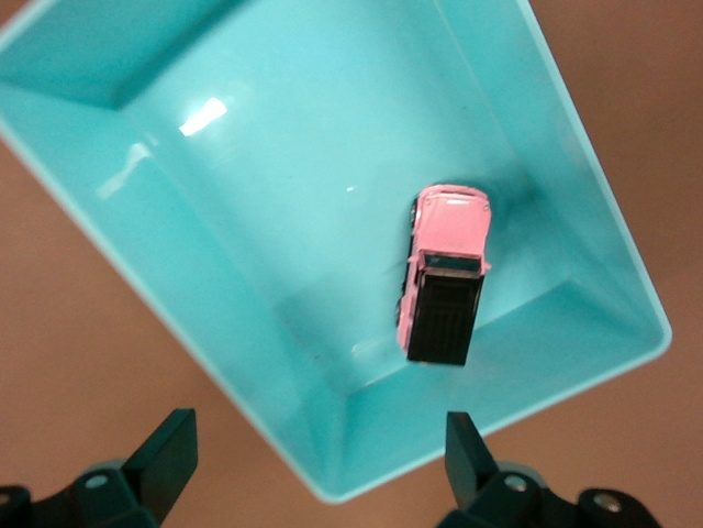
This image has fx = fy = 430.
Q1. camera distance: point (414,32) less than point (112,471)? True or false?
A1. False.

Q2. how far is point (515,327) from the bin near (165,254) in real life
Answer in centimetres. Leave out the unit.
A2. 25.2

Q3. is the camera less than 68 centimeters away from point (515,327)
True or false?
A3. True.

